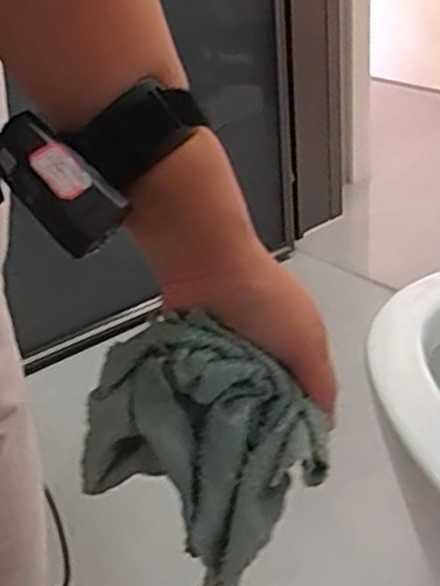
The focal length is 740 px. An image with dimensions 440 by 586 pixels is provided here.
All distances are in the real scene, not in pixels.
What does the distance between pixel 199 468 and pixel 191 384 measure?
38 millimetres

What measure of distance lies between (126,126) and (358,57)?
1.49m

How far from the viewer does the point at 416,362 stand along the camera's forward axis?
0.51 meters

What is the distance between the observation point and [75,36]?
357 mm

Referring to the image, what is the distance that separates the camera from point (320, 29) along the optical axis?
57.13 inches

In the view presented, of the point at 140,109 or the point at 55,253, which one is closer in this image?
the point at 140,109

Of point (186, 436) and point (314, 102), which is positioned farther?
point (314, 102)

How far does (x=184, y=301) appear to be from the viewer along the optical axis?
368 millimetres

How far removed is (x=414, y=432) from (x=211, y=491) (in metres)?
0.17

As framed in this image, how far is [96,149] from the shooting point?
35.5cm

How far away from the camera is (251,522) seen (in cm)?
34.5

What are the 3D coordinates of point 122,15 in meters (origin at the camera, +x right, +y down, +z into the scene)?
(-0.049, -0.137, 0.353)

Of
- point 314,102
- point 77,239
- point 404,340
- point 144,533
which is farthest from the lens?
point 314,102

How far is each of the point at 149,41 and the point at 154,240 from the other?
0.10 meters

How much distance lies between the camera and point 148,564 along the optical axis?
0.75 metres

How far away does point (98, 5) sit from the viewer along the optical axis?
353 mm

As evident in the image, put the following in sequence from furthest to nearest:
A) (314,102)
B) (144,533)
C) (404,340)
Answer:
1. (314,102)
2. (144,533)
3. (404,340)

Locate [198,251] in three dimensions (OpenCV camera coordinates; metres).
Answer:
(-0.010, -0.021, 0.360)

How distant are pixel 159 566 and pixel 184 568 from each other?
0.02 m

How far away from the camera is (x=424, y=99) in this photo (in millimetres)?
2651

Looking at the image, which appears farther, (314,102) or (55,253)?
(314,102)

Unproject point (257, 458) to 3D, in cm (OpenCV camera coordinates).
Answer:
(1.8, 7.6, 35.2)

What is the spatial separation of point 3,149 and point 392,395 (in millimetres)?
289
